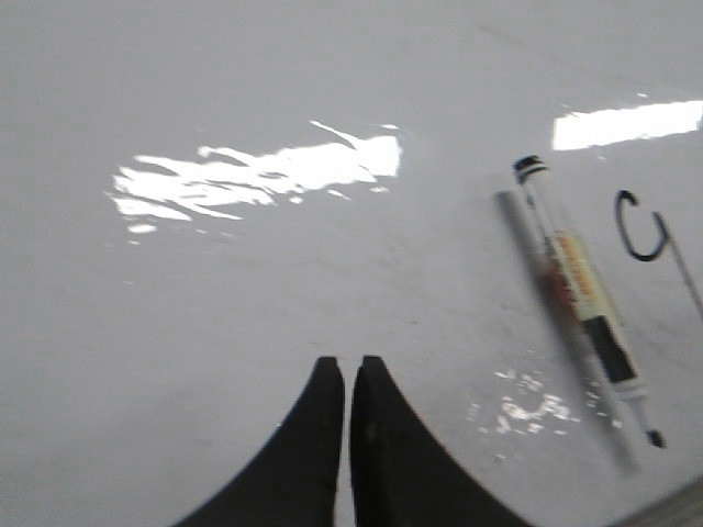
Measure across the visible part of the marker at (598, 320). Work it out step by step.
Physical span ≈ 14.5 cm
Opposite edges: (521, 159), (660, 447)
Apparent span = √((660 - 521)² + (447 - 159)²) = 320 px
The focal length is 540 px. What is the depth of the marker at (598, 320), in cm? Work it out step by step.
Distance from the camera = focal length · physical span / apparent span = 540 · 14.5 / 320 = 24.5 cm
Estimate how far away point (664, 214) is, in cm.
32.0
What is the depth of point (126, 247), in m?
0.21
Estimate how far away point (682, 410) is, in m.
0.27
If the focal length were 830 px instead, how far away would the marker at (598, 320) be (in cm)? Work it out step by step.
Distance from the camera = focal length · physical span / apparent span = 830 · 14.5 / 320 = 37.6 cm
